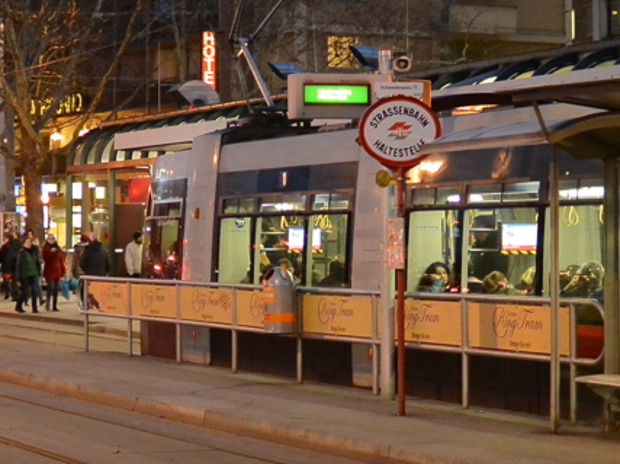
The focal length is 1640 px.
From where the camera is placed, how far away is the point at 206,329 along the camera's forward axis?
22857 millimetres

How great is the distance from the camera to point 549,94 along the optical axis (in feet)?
44.1

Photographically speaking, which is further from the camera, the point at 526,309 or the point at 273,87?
the point at 273,87

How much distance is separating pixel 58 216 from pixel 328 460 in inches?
1569

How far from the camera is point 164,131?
3704cm

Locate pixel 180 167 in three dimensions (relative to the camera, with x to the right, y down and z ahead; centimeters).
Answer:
(-208, -104, 2635)

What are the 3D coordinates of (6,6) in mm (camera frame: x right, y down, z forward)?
(-7812, -5810, 42043)

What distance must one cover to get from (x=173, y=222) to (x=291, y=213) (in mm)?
4694

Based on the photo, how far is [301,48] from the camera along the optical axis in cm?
5280

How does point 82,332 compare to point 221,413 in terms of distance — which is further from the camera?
point 82,332

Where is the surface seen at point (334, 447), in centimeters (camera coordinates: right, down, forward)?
(22, 192, 1475)

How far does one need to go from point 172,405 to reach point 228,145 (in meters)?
7.53

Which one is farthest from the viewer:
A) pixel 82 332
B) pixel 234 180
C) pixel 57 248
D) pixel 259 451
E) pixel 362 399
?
pixel 57 248

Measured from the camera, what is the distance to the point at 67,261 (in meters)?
45.9

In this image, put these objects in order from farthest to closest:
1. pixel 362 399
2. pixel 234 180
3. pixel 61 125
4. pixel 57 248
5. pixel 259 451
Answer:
1. pixel 61 125
2. pixel 57 248
3. pixel 234 180
4. pixel 362 399
5. pixel 259 451

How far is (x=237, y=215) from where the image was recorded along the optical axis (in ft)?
79.0

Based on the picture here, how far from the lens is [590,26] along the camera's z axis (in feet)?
240

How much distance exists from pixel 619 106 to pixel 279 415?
498 cm

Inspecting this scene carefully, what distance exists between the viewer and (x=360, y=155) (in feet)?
67.7

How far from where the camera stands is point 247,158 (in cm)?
2381

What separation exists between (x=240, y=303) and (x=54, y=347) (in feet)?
23.8

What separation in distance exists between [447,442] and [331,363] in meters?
5.54

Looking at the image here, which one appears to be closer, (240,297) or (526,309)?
(526,309)
